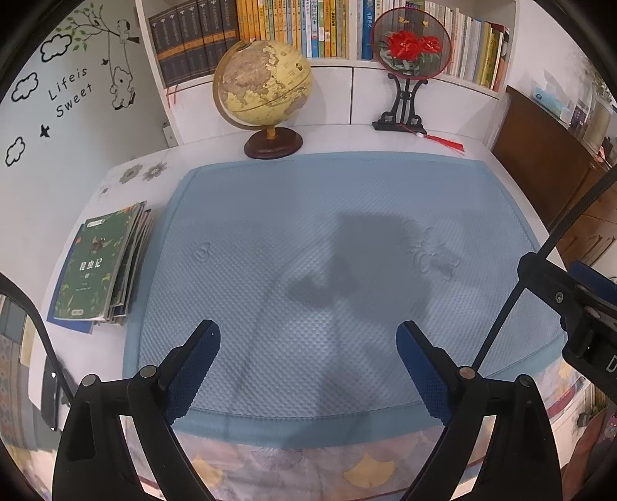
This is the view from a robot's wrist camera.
Give me the depth of the spot at pixel <373, 58>.
Answer: 41.1 cm.
Is the distance from the camera to the spot at pixel <207, 227> smaller than the distance from the camera to the spot at pixel <323, 311>?
Answer: no
Give me the depth of the spot at pixel <233, 159>.
Answer: I'd estimate 48.8 cm.
